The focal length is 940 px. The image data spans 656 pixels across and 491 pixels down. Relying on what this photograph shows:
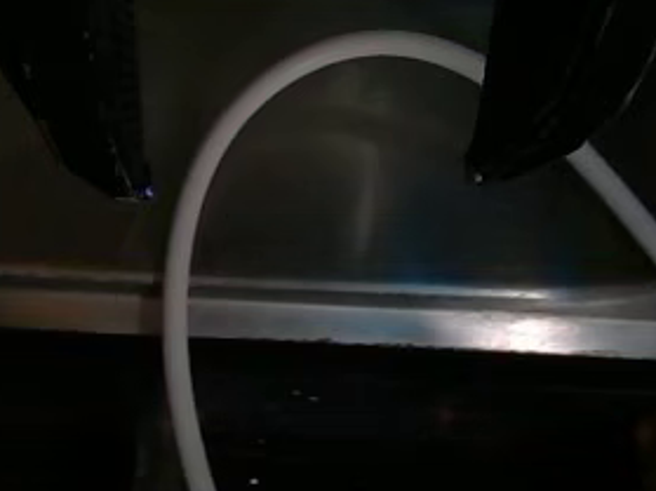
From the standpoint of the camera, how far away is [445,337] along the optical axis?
16.81 inches

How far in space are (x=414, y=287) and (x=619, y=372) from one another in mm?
109

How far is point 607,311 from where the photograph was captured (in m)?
0.423

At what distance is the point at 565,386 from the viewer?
0.448 m

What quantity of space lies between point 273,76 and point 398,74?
0.070 m

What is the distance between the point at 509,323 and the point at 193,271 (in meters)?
0.142

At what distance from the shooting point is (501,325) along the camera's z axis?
1.391 feet

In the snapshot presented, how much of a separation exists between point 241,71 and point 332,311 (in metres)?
0.123

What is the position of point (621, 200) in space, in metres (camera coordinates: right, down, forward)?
(0.122, -0.018, 0.407)

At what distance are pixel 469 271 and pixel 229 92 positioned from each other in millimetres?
138

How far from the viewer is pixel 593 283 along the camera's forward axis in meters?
0.423

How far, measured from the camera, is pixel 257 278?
408 mm

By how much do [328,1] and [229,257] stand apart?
0.469 ft

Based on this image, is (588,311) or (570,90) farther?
(588,311)

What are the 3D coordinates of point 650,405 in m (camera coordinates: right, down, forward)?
(0.155, 0.078, 0.464)

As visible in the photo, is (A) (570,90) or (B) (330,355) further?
(B) (330,355)

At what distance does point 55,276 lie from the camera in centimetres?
39.5

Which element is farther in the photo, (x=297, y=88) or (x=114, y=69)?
(x=297, y=88)

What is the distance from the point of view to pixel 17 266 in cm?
39.2

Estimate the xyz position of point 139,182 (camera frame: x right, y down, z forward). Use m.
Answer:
(-0.023, -0.008, 0.111)

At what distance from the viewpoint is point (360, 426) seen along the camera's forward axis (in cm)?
47.7
